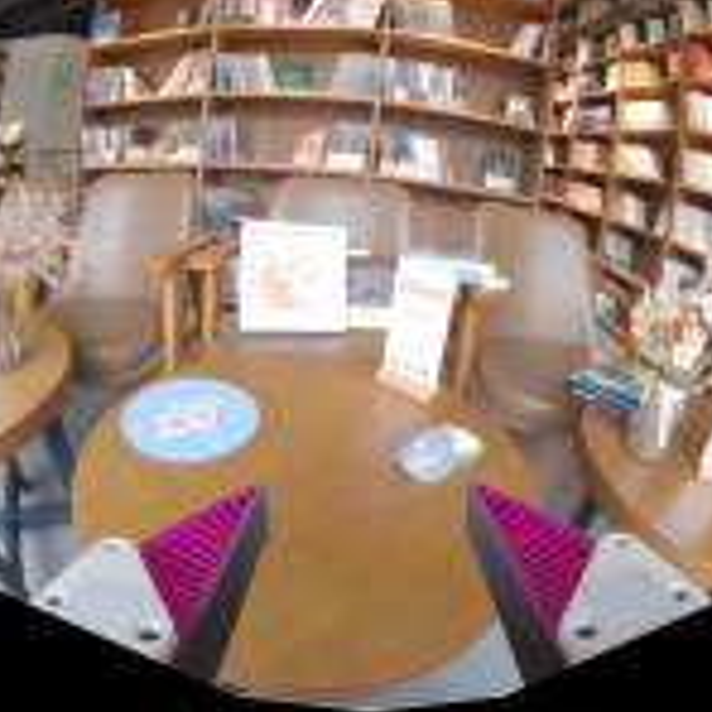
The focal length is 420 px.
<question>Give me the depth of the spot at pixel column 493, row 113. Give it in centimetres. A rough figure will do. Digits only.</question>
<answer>196</answer>
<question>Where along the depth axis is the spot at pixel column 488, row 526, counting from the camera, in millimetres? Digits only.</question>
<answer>122</answer>
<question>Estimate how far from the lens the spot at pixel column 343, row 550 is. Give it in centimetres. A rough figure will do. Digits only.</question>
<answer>40</answer>
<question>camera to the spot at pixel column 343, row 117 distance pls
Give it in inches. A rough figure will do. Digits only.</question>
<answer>80</answer>
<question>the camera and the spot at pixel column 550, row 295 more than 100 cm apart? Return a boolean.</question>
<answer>true</answer>
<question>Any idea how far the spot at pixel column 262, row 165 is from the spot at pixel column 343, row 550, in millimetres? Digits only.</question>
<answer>1992</answer>
